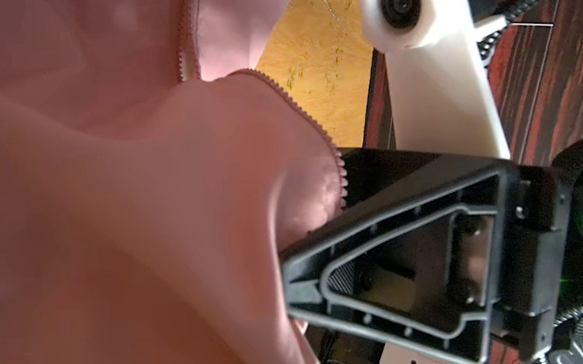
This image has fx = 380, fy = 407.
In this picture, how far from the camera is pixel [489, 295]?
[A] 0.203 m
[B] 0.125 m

B

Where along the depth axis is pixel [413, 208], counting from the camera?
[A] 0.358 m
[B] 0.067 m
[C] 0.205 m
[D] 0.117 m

D

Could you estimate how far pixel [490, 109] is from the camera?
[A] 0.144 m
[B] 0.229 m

A

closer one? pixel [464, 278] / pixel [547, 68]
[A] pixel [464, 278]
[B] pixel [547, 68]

A

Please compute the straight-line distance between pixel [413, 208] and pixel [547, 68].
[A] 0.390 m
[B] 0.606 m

B

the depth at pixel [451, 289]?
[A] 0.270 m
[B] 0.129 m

B

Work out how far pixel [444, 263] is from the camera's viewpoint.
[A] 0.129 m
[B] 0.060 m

A

